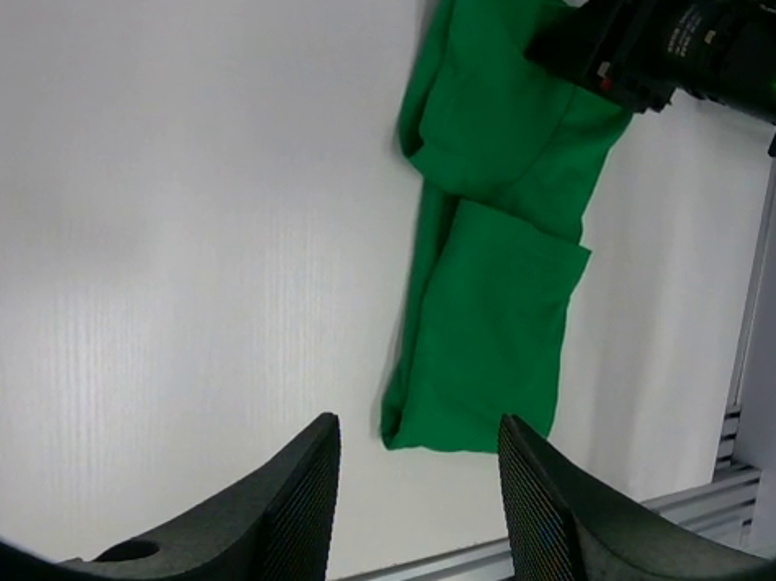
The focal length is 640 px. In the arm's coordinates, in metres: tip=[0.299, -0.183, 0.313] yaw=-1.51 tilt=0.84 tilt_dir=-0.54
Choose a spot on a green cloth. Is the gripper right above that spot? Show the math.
Green cloth: at (507, 142)
Going straight down, the gripper lands at: (160, 290)
Offset right in the image ≈ 0.252 m
Offset up in the image ≈ 0.100 m
Image right, in the arm's axes = (cos(yaw), sin(yaw)) = (cos(-1.51), sin(-1.51)) = (0.061, -0.998)
Image up, in the arm's axes = (-sin(yaw), cos(yaw)) = (0.998, 0.061)
Move = offset right × image right + offset up × image up = 0.252 × (0.061, -0.998) + 0.100 × (0.998, 0.061) = (0.115, -0.245) m
New position = tip + move = (0.299, -0.183) + (0.115, -0.245) = (0.414, -0.428) m
Length of the move = √(0.115² + (-0.245)²) = 0.271 m
Lined up (within 0.02 m)? 0.271 ≥ 0.02, so no
